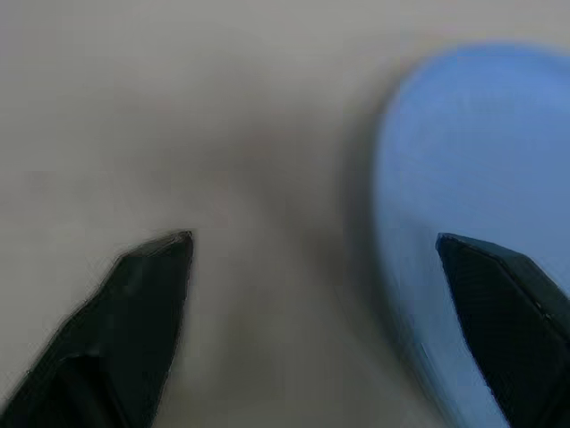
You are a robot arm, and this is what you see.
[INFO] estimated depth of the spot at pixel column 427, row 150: 5.0 inches
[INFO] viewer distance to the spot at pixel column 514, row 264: 2.9 inches
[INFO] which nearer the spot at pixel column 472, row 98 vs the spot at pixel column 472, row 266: The spot at pixel column 472, row 266
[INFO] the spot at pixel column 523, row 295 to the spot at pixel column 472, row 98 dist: 4.1 inches
